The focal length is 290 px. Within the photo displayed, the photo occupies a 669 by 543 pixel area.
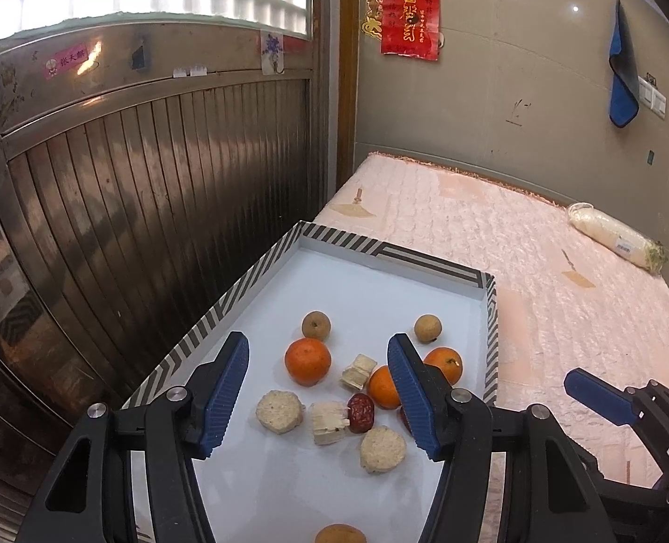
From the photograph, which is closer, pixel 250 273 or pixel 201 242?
pixel 250 273

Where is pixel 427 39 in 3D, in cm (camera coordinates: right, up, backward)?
(26.0, 61.3, -55.1)

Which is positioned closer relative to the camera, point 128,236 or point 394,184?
point 128,236

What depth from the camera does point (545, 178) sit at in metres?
0.66

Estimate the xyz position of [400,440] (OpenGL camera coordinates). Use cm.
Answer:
(4.3, -10.6, -15.6)

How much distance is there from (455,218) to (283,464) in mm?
414

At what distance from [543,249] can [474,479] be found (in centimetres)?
47.1

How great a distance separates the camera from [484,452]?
5.2 cm

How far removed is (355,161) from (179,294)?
2.244ft

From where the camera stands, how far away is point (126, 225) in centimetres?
24.3

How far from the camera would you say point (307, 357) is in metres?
0.19

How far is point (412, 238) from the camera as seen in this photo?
0.37 meters

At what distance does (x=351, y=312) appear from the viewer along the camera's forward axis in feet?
0.86

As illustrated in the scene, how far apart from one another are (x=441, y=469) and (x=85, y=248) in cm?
35.0

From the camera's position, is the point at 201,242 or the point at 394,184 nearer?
the point at 201,242

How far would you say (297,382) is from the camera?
0.20 m

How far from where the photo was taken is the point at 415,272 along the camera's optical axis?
29.6cm
